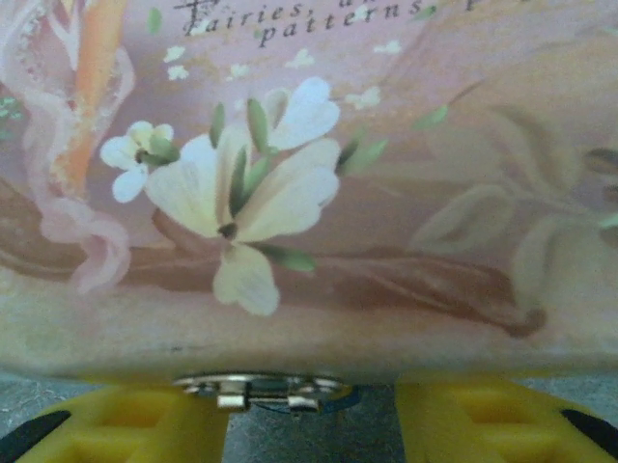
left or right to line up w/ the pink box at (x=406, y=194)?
Right.
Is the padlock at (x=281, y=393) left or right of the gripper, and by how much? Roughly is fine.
Left by 5 mm.
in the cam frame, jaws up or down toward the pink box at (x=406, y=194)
Up.
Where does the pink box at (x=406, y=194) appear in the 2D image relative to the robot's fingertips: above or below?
Above.
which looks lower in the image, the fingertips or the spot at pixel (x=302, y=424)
The spot at pixel (x=302, y=424).
